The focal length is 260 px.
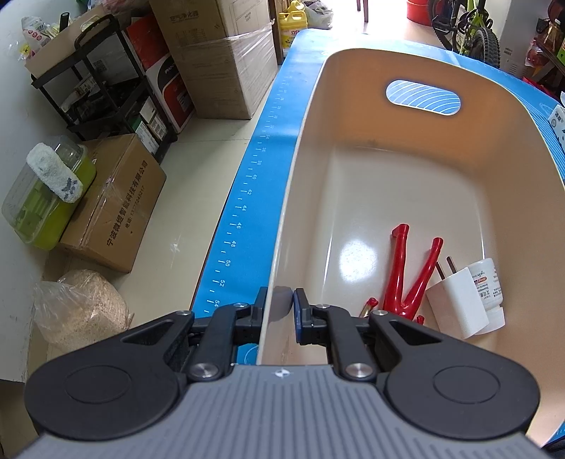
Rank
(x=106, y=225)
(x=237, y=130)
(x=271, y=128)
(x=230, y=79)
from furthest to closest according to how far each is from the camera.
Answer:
(x=237, y=130)
(x=230, y=79)
(x=106, y=225)
(x=271, y=128)

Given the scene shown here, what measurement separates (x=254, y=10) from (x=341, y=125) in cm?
81.8

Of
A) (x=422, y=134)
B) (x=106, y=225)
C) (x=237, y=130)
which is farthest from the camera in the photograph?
(x=237, y=130)

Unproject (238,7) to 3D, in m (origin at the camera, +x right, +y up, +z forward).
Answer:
(-0.143, 0.698, 0.590)

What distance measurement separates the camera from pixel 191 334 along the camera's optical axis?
0.08 m

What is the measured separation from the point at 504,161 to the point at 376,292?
185 mm

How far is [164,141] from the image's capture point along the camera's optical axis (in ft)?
2.95

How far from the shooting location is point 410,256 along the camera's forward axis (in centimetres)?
21.9

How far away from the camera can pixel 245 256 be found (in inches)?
9.45

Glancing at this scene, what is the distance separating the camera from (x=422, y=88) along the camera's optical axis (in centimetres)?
32.0

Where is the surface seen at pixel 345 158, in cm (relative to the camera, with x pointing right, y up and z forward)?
(6.5, 7.8, 26.8)

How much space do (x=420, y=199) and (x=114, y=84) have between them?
1025mm

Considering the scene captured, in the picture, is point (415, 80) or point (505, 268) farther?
point (415, 80)

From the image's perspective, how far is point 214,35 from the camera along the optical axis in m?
0.62

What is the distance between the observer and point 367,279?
0.21 m

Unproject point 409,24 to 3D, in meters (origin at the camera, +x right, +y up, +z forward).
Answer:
(0.919, 1.520, 1.317)

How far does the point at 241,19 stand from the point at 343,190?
776 mm

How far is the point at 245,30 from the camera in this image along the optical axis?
26.98 inches

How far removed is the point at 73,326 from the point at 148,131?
0.69 metres

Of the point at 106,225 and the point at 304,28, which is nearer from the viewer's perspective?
the point at 106,225

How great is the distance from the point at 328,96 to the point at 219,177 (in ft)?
2.30

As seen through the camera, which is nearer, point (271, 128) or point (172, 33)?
point (271, 128)

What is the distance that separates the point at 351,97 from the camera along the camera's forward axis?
22.7cm
